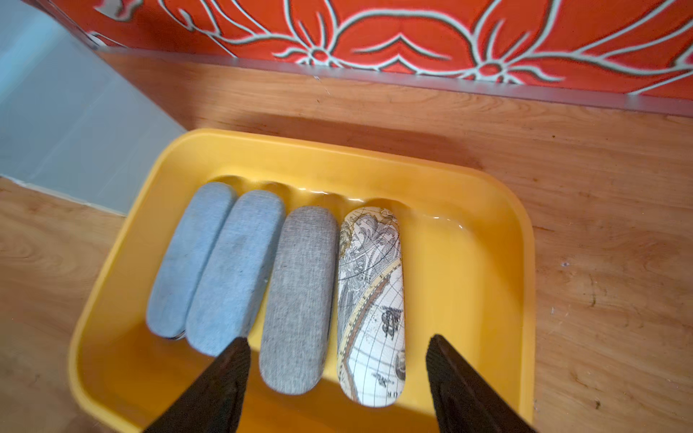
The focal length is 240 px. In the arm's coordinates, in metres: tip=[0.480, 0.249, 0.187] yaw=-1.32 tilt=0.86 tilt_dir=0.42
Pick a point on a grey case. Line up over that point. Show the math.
Grey case: at (299, 296)
Spot straight below the gripper: (367, 332)
Error right in the image ≈ -0.061 m
Error up in the image ≈ 0.027 m
Image right, in the arm's axes = (cos(yaw), sin(yaw)) = (cos(-1.32), sin(-1.32)) = (0.248, -0.969)
Image up, in the arm's axes = (-sin(yaw), cos(yaw)) = (0.969, 0.248)
Move = error right * image right + error up * image up = -0.061 * (0.248, -0.969) + 0.027 * (0.969, 0.248) = (0.011, 0.066) m
Target = tip + move = (0.480, 0.249) + (0.011, 0.066) = (0.491, 0.315) m
Distance to move = sqrt(0.011^2 + 0.066^2) = 0.067 m
Lined up before the move (within 0.02 m)? 0.067 >= 0.02, so no
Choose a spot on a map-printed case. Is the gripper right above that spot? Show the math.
Map-printed case: at (370, 299)
Spot straight below the gripper: (367, 332)
Error right in the image ≈ 0.003 m
Error up in the image ≈ 0.025 m
Image right, in the arm's axes = (cos(yaw), sin(yaw)) = (cos(-1.32), sin(-1.32)) = (0.248, -0.969)
Image up, in the arm's axes = (-sin(yaw), cos(yaw)) = (0.969, 0.248)
Move = error right * image right + error up * image up = 0.003 * (0.248, -0.969) + 0.025 * (0.969, 0.248) = (0.025, 0.003) m
Target = tip + move = (0.480, 0.249) + (0.025, 0.003) = (0.505, 0.252) m
Distance to move = sqrt(0.025^2 + 0.003^2) = 0.025 m
Lined up (within 0.02 m)? 0.025 >= 0.02, so no
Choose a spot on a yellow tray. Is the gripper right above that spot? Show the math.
Yellow tray: at (337, 149)
Spot straight below the gripper: (367, 332)
Error right in the image ≈ -0.019 m
Error up in the image ≈ 0.146 m
Image right, in the arm's axes = (cos(yaw), sin(yaw)) = (cos(-1.32), sin(-1.32)) = (0.248, -0.969)
Image up, in the arm's axes = (-sin(yaw), cos(yaw)) = (0.969, 0.248)
Move = error right * image right + error up * image up = -0.019 * (0.248, -0.969) + 0.146 * (0.969, 0.248) = (0.137, 0.055) m
Target = tip + move = (0.480, 0.249) + (0.137, 0.055) = (0.617, 0.304) m
Distance to move = sqrt(0.137^2 + 0.055^2) = 0.148 m
Lined up (within 0.02 m)? 0.148 >= 0.02, so no
